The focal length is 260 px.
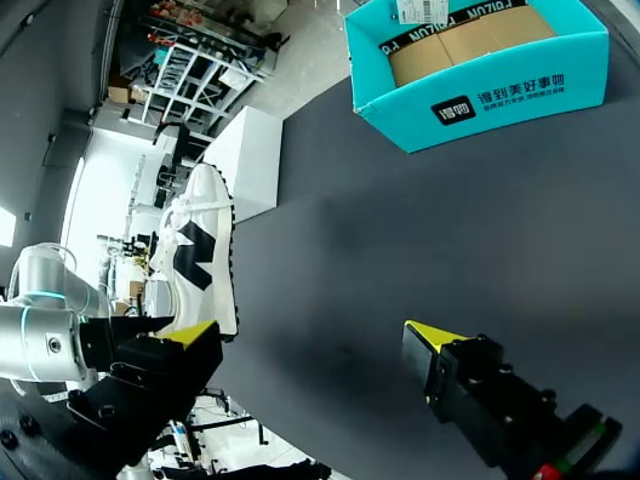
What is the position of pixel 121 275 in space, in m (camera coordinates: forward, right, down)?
(3.334, -3.353, 0.637)

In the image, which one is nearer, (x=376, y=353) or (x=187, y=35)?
(x=376, y=353)

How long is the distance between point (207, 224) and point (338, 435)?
1.651ft

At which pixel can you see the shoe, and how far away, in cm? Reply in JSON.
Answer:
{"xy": [199, 251], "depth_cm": 32.8}

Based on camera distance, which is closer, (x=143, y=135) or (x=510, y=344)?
(x=510, y=344)

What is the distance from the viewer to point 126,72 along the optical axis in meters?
2.11

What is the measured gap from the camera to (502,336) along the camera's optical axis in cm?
27.2

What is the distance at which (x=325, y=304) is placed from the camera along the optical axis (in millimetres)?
528

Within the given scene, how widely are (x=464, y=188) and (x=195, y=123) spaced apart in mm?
5551

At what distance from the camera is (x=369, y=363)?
1.400 ft

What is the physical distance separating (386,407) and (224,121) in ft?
14.60

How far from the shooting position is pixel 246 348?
74.7cm

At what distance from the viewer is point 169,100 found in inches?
149.59

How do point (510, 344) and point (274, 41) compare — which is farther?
point (274, 41)

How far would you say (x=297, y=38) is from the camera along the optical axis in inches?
100.79

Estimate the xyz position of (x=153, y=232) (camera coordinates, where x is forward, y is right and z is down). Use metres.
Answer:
(3.275, -2.529, -0.104)

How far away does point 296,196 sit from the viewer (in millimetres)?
657

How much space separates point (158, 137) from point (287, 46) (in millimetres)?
2261
